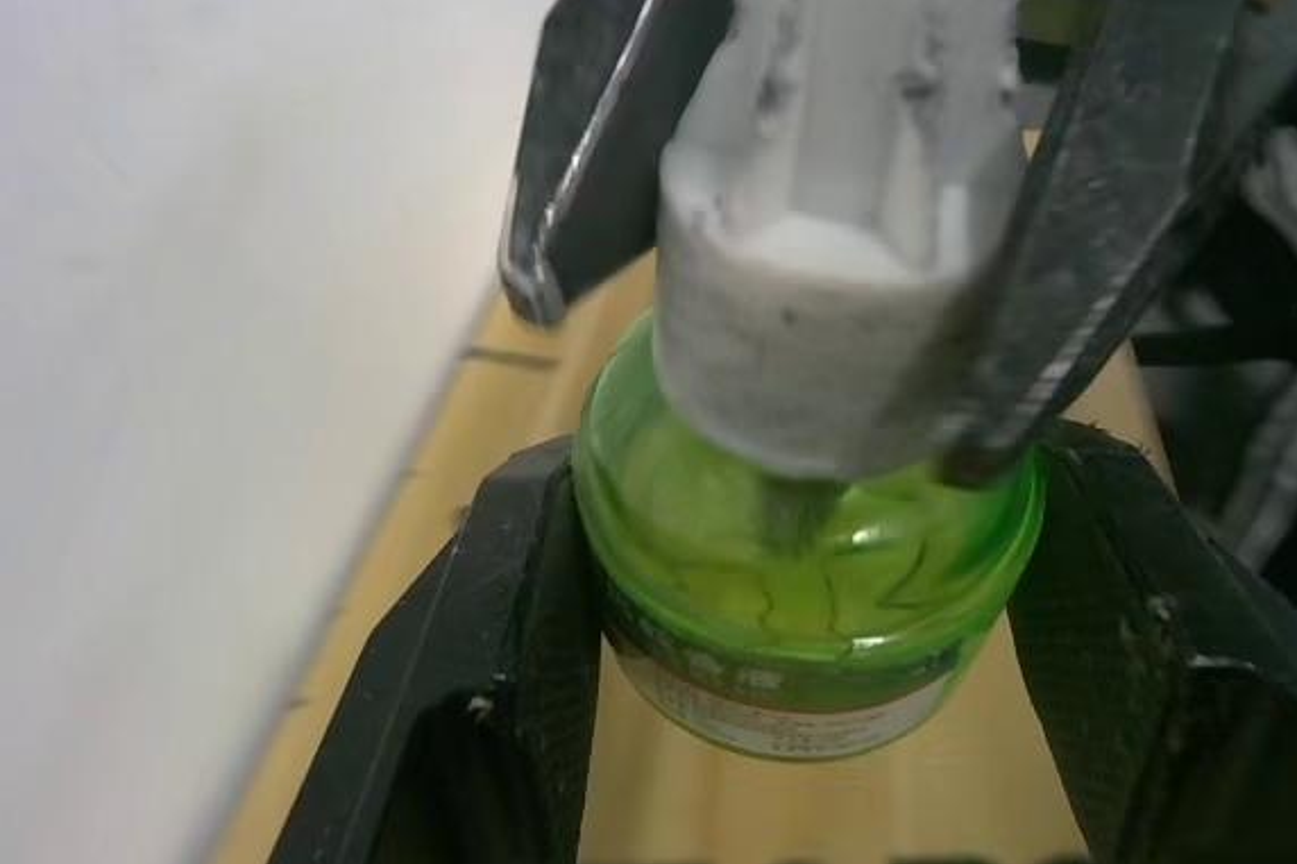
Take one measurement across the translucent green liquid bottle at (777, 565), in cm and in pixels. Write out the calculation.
Real size ≈ 3.7 cm
Edge pixels: (577, 492), (983, 641)
Size in the image = √((983 - 577)² + (641 - 492)²) = 432 px
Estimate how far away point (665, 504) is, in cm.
7.0
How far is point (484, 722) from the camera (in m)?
0.061
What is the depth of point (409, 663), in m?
0.064
